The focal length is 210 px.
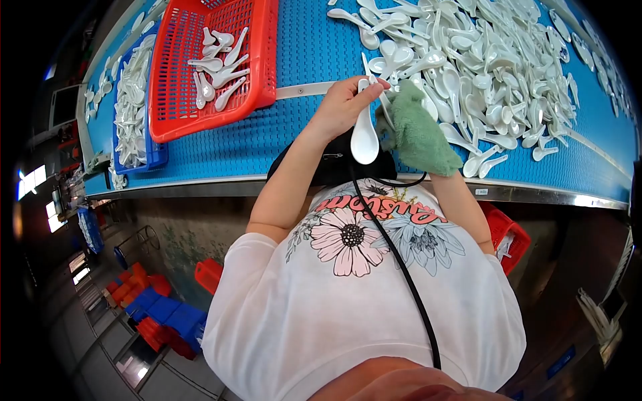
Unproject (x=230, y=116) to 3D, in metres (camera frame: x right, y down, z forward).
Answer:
(-0.183, -0.159, 0.303)

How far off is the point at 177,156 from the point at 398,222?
71.5 cm

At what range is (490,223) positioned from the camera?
2.717 ft

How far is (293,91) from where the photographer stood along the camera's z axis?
43.3 cm

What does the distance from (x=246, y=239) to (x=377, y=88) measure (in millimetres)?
282

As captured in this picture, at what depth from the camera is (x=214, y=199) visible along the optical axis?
168.1 centimetres

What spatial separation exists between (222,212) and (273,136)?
5.137ft

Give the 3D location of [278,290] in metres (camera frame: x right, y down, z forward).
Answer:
(-0.059, 0.086, 0.195)

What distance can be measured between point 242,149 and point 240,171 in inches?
2.50

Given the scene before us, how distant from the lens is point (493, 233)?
0.80 m

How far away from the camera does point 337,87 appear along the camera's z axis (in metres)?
0.24

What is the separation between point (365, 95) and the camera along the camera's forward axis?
0.785 ft

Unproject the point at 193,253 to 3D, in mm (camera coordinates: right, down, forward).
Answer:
(-1518, 496, 1790)

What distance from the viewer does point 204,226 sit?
1741 mm

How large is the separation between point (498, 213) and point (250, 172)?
3.931 ft

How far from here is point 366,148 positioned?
0.967 feet

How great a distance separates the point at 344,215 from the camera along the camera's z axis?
10.02 inches

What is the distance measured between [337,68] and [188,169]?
552mm
